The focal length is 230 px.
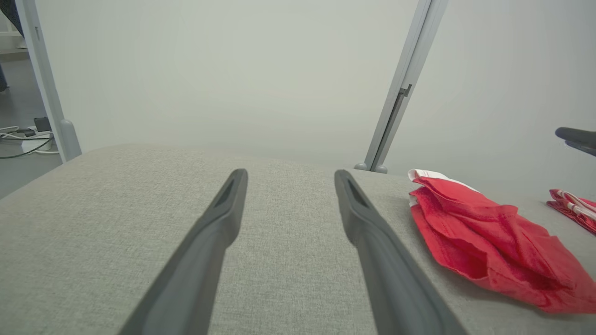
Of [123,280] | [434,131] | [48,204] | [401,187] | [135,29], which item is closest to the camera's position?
[123,280]

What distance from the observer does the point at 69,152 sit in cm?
79.6

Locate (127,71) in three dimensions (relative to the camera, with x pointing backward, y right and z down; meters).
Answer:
(-0.652, -0.499, -0.254)

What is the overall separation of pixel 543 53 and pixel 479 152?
0.313 meters

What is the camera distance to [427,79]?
0.635 meters

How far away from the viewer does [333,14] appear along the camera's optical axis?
0.567 m

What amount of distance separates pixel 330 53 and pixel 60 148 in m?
0.992

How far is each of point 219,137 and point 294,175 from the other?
44.0 centimetres

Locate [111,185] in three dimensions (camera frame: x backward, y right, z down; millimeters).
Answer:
(-300, -252, 37)

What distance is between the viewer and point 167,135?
0.742 meters

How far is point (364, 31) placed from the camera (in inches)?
22.92

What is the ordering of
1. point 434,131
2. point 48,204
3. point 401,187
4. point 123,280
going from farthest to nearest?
1. point 434,131
2. point 401,187
3. point 48,204
4. point 123,280

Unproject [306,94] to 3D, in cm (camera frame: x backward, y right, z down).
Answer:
(-66.3, 2.5, -18.6)

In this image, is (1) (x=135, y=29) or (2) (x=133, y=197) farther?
(1) (x=135, y=29)

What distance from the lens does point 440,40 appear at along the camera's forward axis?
589 millimetres

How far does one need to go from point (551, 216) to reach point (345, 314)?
46.2 centimetres

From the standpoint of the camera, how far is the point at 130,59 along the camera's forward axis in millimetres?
636

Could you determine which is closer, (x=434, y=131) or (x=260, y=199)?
(x=260, y=199)

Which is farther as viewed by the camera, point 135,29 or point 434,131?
point 434,131

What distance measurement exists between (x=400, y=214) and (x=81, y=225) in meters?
0.388

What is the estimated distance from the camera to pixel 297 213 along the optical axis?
29.5 cm

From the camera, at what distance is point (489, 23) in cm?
56.2

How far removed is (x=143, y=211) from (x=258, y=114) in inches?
18.86
